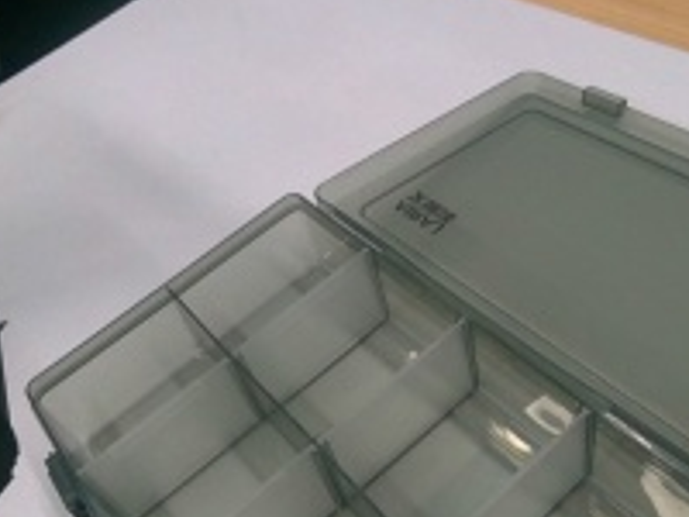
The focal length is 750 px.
<question>What's the depth to the point at (260,446)? Answer in a sentence.</question>
<answer>The depth is 27.5 cm.</answer>
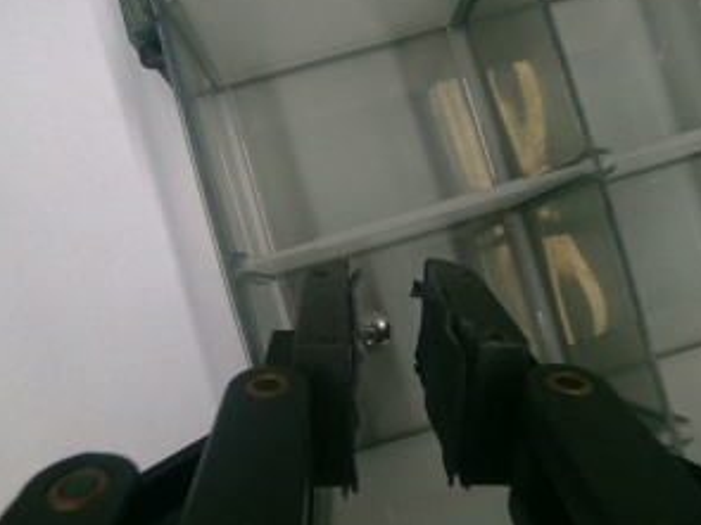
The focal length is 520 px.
<question>What's the depth to the point at (695,184)? Answer in a sentence.</question>
<answer>The depth is 13.3 cm.</answer>
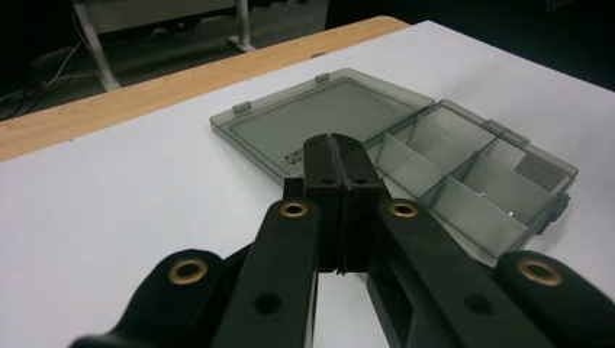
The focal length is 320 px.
<question>What's the depth to the point at (372,225)? Answer in a sentence.</question>
<answer>The depth is 8.1 cm.</answer>
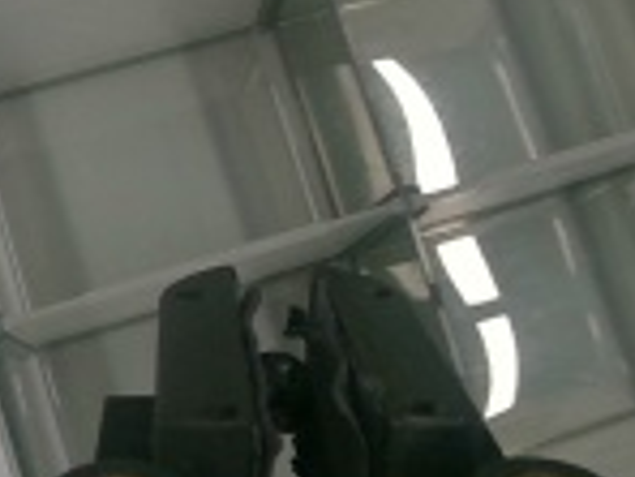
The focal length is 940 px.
<question>What's the depth to the point at (581,255)? Answer in a sentence.</question>
<answer>The depth is 19.4 cm.</answer>
